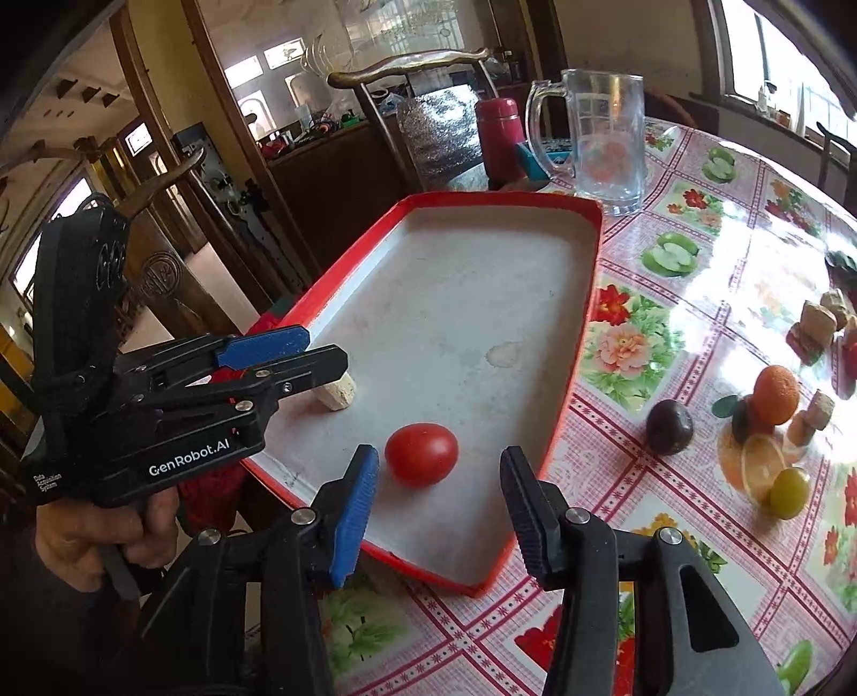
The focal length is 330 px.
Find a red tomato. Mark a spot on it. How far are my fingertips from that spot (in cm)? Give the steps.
Where the fingertips would meet: pixel (439, 459), depth ~ 12.9 cm
Red tomato: pixel (421, 453), depth ~ 14.0 cm
Ahead = object depth - fingertip depth = 14.0 - 12.9 = 1.1 cm
Right of the fingertips ~ -0.8 cm
Down from the fingertips ~ 0.0 cm
Straight-line distance = sqrt(ahead**2 + right**2 + down**2) = sqrt(1.1**2 + (-0.8)**2 + 0.0**2) = 1.4 cm
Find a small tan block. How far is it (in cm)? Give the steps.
Position in the image: (337, 395)
Edge pixels: (321, 402), (355, 385)
Apparent span = sqrt((355 - 321)**2 + (402 - 385)**2) = 38 px
Real span ~ 2.4 cm
Distance = focal length * real span / apparent span = 330 * 2.4 / 38 = 20.8 cm
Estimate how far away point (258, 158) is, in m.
0.777
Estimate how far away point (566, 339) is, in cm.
18.9
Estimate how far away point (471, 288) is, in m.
0.242
